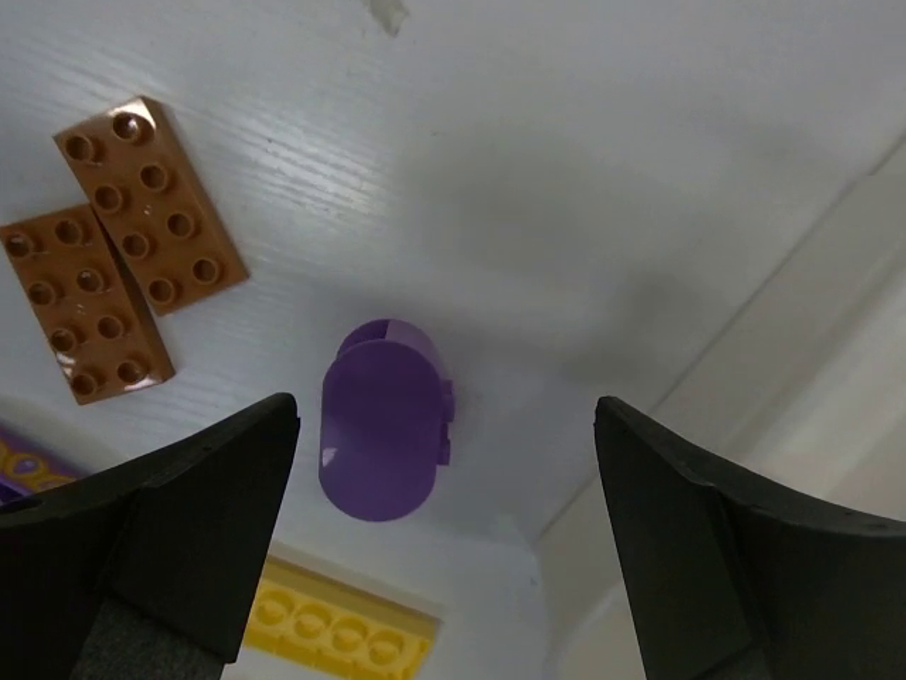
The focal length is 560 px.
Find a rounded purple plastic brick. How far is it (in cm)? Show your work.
Position in the image: (380, 427)
Endpoints: (383, 522), (392, 318)
Apparent size = sqrt((392 - 383)**2 + (522 - 318)**2) = 204 px
Real size ~ 6.8 cm
Depth = focal length * real size / apparent size = 560 * 6.8 / 204 = 18.7 cm
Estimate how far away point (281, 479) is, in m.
0.137
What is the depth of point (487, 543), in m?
0.225
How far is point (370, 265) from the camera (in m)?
0.195
